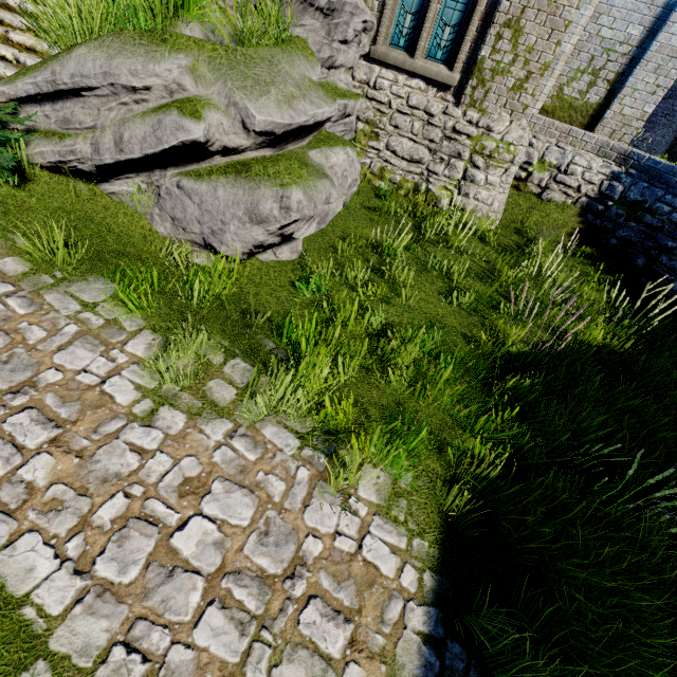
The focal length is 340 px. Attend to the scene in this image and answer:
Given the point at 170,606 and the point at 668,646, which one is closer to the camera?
the point at 170,606

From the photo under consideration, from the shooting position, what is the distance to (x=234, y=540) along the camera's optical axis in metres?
2.65

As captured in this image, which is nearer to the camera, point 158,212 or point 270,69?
point 270,69

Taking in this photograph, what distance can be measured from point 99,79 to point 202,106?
3.98ft

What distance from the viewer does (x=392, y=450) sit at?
3432 millimetres

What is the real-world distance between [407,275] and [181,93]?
4118mm

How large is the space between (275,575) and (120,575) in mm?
1063

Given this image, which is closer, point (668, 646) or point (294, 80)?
point (668, 646)

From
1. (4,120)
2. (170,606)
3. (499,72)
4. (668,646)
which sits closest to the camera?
(170,606)

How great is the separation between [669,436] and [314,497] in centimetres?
488

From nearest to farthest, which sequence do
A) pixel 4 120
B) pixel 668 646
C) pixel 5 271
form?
1. pixel 668 646
2. pixel 5 271
3. pixel 4 120

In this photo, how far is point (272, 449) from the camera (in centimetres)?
324

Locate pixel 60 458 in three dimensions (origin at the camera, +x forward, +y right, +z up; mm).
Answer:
(2672, -2192, -948)

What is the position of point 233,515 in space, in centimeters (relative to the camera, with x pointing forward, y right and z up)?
(276, -86, -145)

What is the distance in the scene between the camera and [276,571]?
2594 mm

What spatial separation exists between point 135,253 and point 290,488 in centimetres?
397

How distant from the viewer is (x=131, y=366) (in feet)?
11.1

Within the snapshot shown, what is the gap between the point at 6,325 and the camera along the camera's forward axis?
10.8 ft

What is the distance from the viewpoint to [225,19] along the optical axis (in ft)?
16.1

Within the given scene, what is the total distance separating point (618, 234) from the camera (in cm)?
845

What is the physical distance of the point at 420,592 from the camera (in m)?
2.79

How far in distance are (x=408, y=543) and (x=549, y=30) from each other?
401 inches

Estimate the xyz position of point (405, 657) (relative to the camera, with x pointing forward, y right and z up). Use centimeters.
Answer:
(247, 49, -233)
